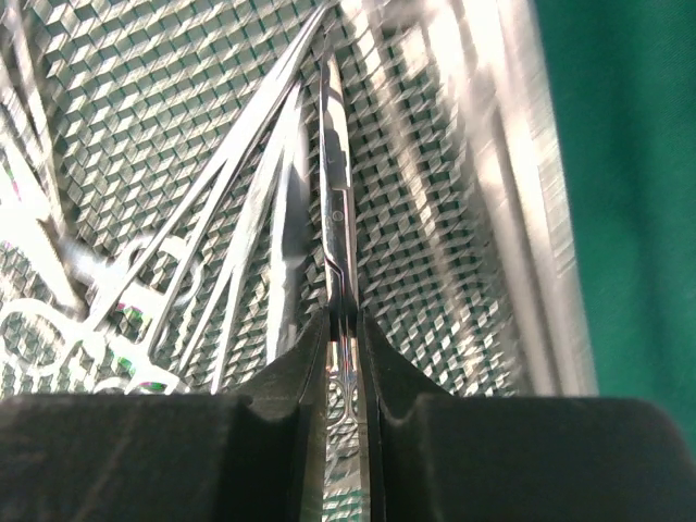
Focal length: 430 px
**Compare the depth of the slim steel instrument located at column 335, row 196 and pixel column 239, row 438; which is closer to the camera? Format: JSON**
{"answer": "pixel column 239, row 438"}

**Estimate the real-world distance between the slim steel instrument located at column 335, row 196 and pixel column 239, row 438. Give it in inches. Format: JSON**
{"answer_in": 3.9}

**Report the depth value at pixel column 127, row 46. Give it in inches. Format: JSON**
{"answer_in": 4.6}

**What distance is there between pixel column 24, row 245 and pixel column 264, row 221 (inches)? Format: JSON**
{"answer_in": 3.3}

